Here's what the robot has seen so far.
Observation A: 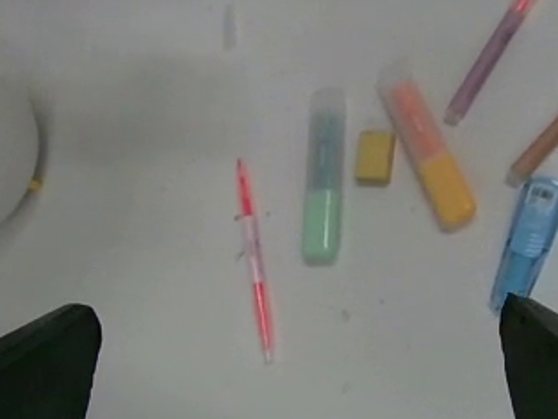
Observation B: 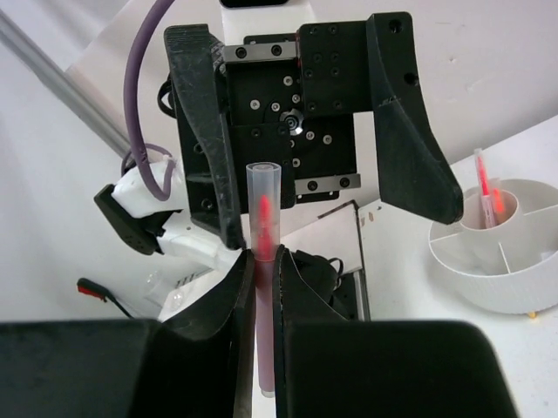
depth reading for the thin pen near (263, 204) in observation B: 13.2 centimeters
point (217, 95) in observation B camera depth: 16.3 centimeters
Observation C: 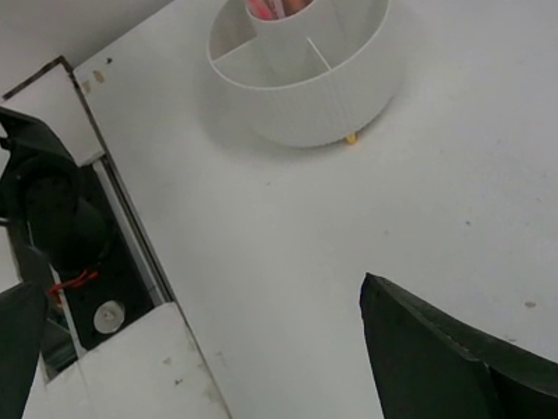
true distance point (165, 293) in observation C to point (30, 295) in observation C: 32.9 centimeters
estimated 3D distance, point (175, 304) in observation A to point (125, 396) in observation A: 7.6 centimeters
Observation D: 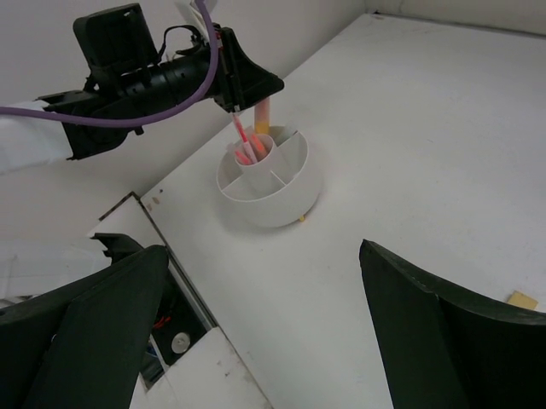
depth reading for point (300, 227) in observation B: 80.8 centimeters
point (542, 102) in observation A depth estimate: 43.4 centimeters
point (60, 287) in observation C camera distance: 48.0 centimeters
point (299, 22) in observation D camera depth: 76.3 centimeters
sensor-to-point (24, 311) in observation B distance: 115.5 centimeters
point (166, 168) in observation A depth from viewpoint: 54.0 centimeters
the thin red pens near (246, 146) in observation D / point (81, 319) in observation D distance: 42.6 centimeters
